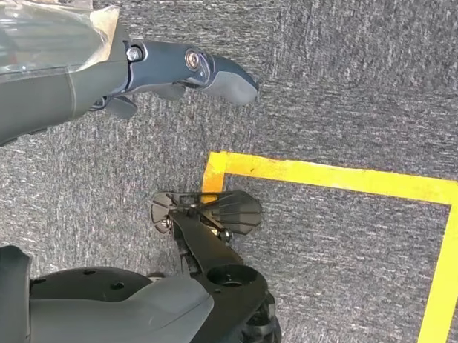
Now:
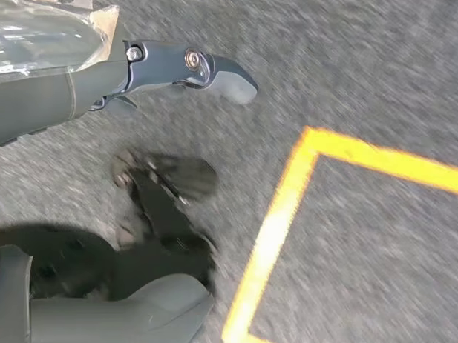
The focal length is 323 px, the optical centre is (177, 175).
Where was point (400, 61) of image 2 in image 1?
[414, 54]
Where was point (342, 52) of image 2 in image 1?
[351, 56]
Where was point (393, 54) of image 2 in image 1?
[404, 49]
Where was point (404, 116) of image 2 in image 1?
[432, 108]
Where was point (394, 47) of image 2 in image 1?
[404, 42]
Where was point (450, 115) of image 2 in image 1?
out of view
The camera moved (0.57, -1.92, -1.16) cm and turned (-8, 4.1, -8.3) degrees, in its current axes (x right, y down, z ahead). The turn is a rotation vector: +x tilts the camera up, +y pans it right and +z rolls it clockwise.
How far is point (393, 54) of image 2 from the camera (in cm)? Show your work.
Same point in image 1: (404, 49)
Lens distortion: small
Corrected for the turn = (404, 49) rotated by (8, -4.1, 8.3) degrees = (402, 36)
Parallax in y = 36 - 54 = -18 px
Pixels from centre = 36 - 175 = -139 px
Depth = (focal length · move down - pixels from centre · move ahead) / parallax = (323 · (-1.92) - (-139) · (-1.16)) / (-18) = (-620.16 - 161.24) / (-18) = -781.4 / (-18) = 43.4 cm
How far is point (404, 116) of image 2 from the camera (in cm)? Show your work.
Same point in image 1: (432, 108)
Lens distortion: too large to triangulate
Estimated depth ≈ 46.5 cm
